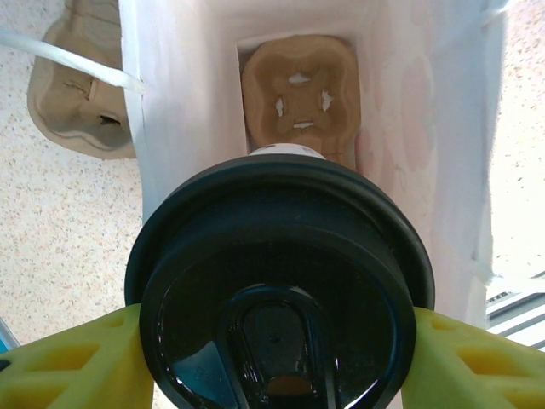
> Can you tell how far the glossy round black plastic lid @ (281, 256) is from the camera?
8.0 cm
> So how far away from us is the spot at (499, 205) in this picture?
35.1 cm
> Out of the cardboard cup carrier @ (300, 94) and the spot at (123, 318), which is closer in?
the spot at (123, 318)
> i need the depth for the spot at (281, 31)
28.3 cm
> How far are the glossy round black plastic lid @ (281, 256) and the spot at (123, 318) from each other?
4.3 cm
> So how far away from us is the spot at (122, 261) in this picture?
39.6 cm
